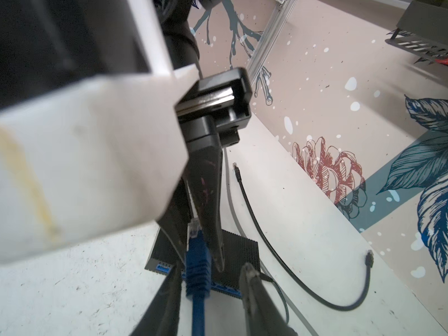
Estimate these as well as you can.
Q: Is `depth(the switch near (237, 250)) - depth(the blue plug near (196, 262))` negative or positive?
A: positive
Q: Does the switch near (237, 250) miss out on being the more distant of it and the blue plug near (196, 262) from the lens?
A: no
